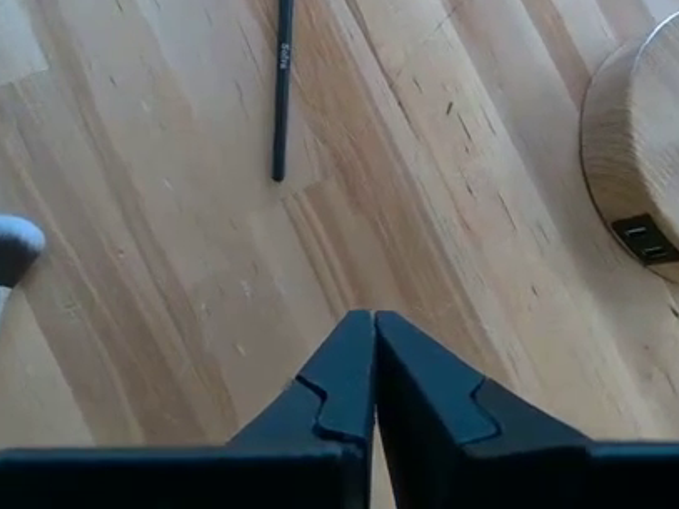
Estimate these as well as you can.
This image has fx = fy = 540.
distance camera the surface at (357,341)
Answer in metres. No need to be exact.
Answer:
0.09 m
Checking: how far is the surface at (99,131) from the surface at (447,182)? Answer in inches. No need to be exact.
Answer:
6 in
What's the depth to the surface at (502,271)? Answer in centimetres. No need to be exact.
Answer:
26 cm
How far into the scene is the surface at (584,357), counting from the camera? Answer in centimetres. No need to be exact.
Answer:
26 cm
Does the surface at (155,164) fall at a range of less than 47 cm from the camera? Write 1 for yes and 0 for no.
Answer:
1
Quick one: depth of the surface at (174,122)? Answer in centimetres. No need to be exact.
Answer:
22 cm
